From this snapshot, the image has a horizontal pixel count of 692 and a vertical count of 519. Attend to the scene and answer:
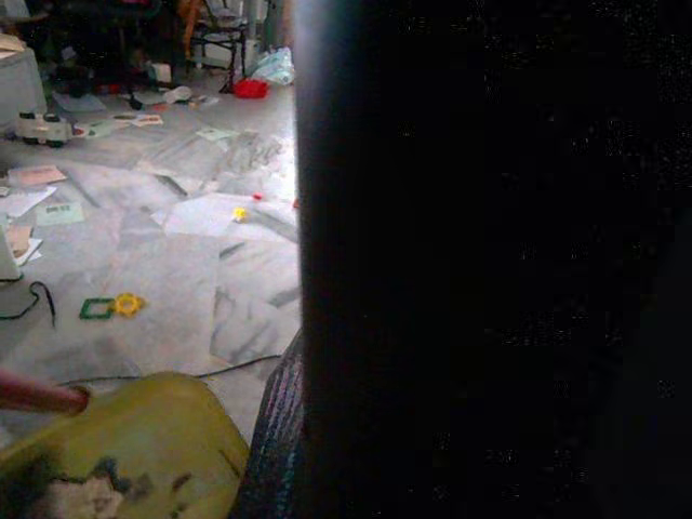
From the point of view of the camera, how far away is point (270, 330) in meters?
1.09

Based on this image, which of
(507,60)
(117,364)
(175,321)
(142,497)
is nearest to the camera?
(507,60)

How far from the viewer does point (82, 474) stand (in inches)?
18.39

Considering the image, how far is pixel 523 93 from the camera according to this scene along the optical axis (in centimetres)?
4.7

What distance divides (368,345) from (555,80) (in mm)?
38

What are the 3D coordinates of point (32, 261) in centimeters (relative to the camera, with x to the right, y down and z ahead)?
(-82.9, 1.9, 116.2)

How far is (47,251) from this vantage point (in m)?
1.20

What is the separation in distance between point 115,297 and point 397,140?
1.21 meters

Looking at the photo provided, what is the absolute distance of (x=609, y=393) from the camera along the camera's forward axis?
0.190ft

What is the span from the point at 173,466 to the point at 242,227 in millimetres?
1020

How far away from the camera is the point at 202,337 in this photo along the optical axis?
3.414 ft

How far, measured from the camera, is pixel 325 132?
0.157ft

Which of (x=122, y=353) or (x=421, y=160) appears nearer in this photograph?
(x=421, y=160)

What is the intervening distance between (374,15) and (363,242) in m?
0.02

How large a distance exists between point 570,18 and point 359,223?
0.03 m

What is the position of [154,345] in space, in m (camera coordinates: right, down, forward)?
(-0.438, 0.209, 1.001)

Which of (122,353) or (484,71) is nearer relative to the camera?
(484,71)

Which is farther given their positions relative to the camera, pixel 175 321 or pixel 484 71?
pixel 175 321

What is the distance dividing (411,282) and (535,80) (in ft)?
0.09

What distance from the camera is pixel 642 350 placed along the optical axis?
0.06 meters

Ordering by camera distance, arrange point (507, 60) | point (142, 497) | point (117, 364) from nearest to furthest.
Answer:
point (507, 60), point (142, 497), point (117, 364)

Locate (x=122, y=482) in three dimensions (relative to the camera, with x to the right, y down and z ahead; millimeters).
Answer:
(-240, 246, 471)

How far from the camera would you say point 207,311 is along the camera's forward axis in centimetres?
111.1
